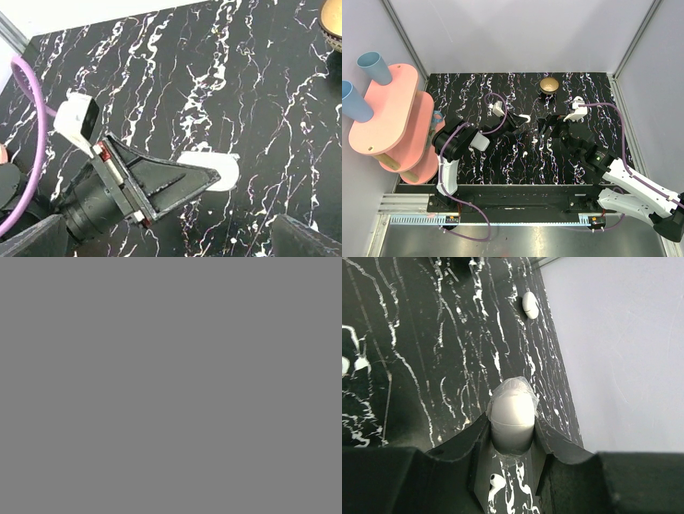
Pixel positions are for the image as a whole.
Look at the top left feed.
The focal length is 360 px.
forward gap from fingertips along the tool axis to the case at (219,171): 18.3 cm
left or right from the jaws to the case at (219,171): right
